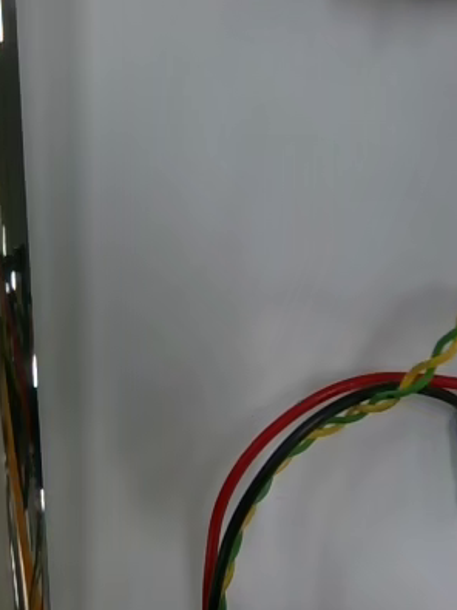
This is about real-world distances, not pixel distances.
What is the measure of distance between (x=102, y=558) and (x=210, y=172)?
7.9 cm

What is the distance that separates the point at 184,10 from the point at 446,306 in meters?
0.060

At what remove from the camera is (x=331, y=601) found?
0.118 m

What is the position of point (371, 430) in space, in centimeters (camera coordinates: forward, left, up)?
(10.7, -2.5, -2.2)

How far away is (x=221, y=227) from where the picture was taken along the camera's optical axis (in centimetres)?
9.9

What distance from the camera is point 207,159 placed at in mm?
97

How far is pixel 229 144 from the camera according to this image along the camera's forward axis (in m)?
0.096

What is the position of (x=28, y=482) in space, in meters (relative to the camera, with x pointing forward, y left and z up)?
(0.113, 0.038, -0.034)

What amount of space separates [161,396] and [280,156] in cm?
4.6

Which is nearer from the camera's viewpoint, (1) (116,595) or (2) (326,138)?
(2) (326,138)

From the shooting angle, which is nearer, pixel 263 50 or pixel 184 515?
pixel 263 50

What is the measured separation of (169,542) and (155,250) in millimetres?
58

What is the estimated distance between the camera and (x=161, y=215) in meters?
0.100

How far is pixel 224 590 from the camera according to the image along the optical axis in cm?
11.8

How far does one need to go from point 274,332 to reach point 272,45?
0.044 metres

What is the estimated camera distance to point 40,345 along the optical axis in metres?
0.108

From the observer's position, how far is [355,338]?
10.2 centimetres

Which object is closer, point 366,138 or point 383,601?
point 366,138

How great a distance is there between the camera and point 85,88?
95mm

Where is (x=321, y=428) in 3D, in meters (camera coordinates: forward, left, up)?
(0.107, -0.017, -0.022)
